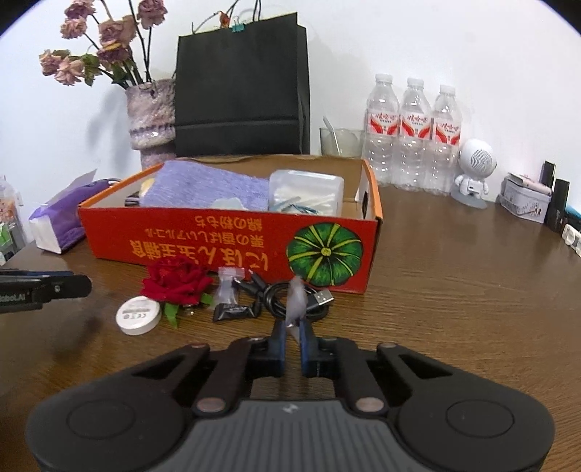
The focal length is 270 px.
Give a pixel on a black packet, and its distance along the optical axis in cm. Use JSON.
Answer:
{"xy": [236, 312], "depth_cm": 19.8}

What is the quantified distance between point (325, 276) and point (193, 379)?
0.517ft

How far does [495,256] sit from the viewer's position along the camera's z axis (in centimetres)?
27.5

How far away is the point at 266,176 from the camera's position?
0.41 m

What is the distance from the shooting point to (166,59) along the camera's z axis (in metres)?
0.46

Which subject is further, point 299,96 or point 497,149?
point 497,149

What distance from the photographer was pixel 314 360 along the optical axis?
0.294 feet

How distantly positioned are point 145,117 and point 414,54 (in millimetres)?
553

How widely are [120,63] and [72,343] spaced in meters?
0.58

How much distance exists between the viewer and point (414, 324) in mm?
191

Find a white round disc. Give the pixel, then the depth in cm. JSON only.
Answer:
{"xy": [138, 314], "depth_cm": 18.8}

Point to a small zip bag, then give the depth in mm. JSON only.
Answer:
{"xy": [227, 287], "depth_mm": 215}

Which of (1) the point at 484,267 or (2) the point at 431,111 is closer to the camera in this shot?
(1) the point at 484,267

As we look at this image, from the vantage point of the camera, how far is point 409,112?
39.5cm

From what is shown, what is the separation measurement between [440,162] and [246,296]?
0.44m

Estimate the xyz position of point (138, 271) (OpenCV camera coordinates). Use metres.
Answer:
(-0.163, 0.010, 0.254)

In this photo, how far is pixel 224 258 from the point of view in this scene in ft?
0.75

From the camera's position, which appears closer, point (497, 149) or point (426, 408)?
point (426, 408)

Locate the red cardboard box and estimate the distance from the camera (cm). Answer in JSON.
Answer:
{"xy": [218, 246], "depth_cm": 22.1}

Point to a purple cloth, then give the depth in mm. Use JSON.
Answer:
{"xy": [207, 188], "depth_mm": 295}

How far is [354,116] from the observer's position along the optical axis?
0.47m

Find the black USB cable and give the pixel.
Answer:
(279, 300)

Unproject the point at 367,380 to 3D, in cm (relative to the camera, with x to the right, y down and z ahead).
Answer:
(2.1, 3.2, 6.7)
